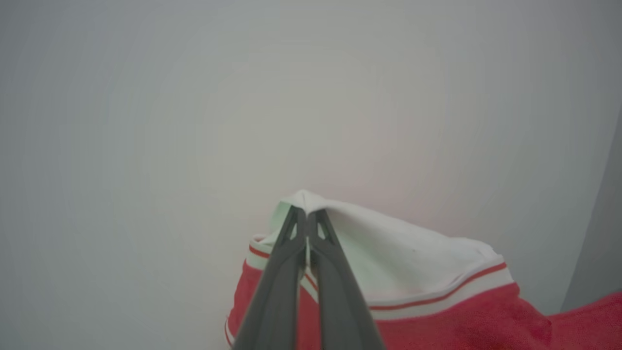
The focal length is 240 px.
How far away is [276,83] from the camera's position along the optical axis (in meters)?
0.17

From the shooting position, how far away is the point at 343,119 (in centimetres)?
18.5

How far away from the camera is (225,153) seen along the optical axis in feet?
0.58

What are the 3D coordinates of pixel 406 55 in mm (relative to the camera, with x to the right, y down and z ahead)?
(74, -88, 182)

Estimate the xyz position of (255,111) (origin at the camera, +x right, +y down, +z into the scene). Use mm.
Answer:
(-40, -41, 172)

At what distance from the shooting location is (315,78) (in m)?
0.17

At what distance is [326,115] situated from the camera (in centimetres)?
18.1

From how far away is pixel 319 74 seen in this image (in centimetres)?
17.3

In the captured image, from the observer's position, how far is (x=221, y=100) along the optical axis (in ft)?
0.55

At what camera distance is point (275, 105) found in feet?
0.57

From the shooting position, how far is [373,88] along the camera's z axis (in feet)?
0.60

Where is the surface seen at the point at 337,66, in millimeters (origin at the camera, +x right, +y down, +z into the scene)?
(20, -75, 174)

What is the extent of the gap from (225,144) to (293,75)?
7.1 cm
